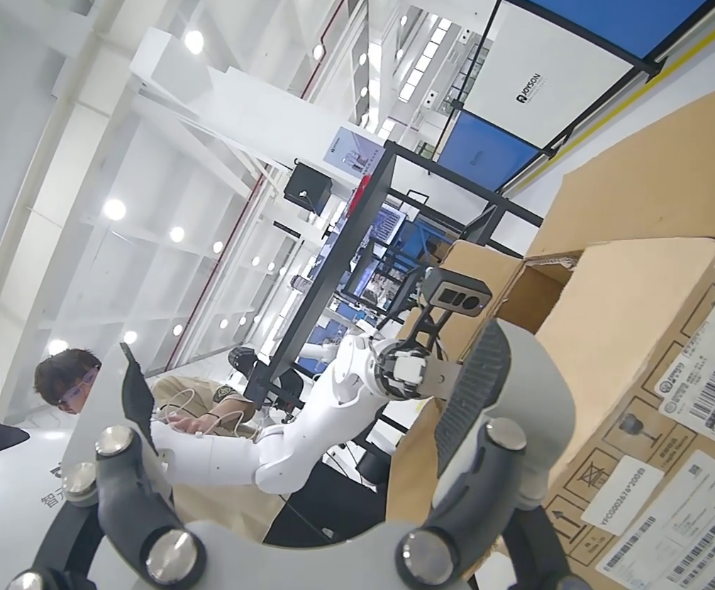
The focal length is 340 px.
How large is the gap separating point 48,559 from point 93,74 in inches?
182.07

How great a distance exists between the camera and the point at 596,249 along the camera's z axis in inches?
12.03

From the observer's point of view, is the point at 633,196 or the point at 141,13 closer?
the point at 633,196

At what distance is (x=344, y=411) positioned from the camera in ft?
1.620

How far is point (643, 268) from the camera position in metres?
0.244

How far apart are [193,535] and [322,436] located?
49.9 cm

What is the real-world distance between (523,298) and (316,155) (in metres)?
3.619

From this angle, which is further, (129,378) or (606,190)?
(606,190)

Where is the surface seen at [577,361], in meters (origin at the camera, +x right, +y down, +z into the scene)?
(0.158, 0.050, 0.259)

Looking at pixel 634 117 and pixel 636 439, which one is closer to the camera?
pixel 636 439

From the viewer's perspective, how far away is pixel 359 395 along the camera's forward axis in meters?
0.481

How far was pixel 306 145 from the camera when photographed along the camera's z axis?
148.12 inches

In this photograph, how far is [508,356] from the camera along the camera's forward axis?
85 mm

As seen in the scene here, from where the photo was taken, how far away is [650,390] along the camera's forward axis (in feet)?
0.711

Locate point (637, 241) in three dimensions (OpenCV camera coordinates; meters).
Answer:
(0.199, -0.037, 0.259)

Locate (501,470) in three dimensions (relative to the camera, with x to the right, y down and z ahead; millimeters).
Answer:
(28, 35, 69)

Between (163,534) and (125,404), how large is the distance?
0.040 metres

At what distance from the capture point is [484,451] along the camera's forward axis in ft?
0.235

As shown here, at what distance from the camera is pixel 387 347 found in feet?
1.371

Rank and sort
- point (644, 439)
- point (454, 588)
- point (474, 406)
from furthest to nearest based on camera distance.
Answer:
point (644, 439) → point (474, 406) → point (454, 588)

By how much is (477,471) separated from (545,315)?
21.71 inches

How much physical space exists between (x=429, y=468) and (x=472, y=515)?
1.177 ft

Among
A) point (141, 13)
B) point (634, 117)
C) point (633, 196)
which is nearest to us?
point (633, 196)
